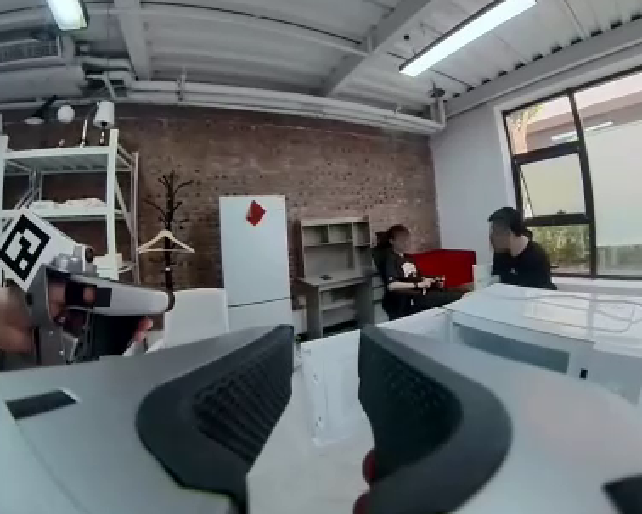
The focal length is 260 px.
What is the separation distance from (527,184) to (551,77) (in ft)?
4.540

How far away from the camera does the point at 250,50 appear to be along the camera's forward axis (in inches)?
73.74

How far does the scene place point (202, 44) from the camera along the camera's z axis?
5.595 ft

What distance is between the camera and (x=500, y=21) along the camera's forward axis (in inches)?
41.09

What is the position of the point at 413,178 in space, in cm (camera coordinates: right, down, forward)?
(137.4, -111.9, 351.2)

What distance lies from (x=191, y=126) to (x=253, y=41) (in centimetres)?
106.9

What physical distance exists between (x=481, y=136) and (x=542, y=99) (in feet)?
3.152

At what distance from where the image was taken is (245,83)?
2480 millimetres

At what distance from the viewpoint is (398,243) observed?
253.5 cm

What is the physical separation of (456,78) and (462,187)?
1.535 meters

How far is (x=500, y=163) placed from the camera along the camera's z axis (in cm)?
276.9

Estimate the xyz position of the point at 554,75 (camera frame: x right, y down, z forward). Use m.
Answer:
(2.704, -1.916, 1.799)

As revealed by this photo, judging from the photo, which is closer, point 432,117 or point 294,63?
point 294,63

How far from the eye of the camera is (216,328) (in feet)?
5.963

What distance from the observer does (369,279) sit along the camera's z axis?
2801 millimetres

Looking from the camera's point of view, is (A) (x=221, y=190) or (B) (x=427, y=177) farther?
(B) (x=427, y=177)

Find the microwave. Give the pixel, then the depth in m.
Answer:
(551, 333), 0.387 m

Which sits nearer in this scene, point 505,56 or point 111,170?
point 111,170
